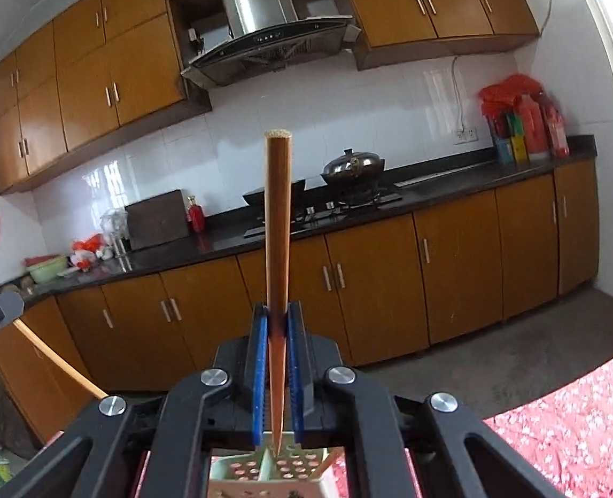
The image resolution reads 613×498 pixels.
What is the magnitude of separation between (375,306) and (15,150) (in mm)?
2379

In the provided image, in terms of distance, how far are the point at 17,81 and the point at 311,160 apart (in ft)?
6.859

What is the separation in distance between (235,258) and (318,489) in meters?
1.198

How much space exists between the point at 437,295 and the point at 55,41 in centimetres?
261.2

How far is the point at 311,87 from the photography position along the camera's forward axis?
1.735 meters

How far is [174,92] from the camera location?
1.397m

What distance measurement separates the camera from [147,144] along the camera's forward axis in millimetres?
1830

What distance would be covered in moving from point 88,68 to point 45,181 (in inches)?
39.82

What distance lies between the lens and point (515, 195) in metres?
1.282

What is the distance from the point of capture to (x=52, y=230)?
1.997m

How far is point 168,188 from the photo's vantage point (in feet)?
6.203

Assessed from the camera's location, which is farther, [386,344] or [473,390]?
[386,344]

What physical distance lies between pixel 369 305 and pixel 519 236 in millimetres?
796

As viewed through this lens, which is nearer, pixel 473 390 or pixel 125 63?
pixel 473 390

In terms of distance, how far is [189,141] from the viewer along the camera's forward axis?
1820 millimetres

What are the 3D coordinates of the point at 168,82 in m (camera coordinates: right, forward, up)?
(-0.676, 1.382, 0.826)

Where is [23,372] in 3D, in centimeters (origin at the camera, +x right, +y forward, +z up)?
(-136.5, 109.3, -64.5)

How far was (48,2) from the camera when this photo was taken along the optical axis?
1.260 metres

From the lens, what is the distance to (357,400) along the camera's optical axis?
0.226ft

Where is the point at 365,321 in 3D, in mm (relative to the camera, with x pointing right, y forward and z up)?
(269, 1451, -329)

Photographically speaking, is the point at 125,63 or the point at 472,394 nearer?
the point at 472,394
